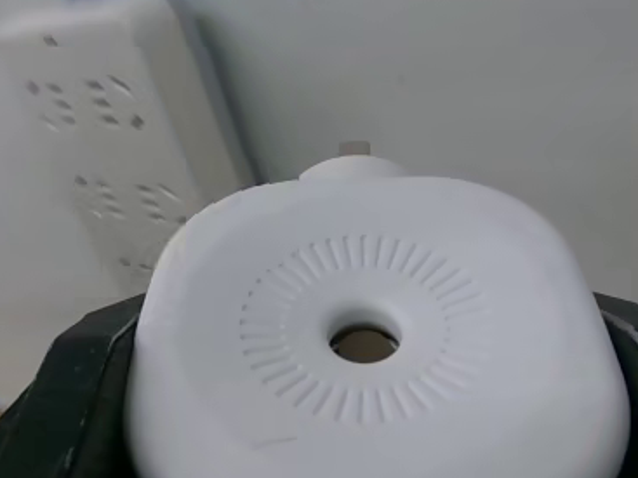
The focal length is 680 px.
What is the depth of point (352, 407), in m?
0.07
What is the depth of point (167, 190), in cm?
27.9
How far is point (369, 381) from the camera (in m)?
0.07
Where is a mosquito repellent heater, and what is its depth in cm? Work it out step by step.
Location: (379, 411)
Edge pixels: (129, 407), (626, 407)
Span in pixels = 626 - 129 = 497 px
Actual span ≈ 5.2 cm
Distance = focal length × actual span / span in pixels = 680 × 5.2 / 497 = 7.1 cm
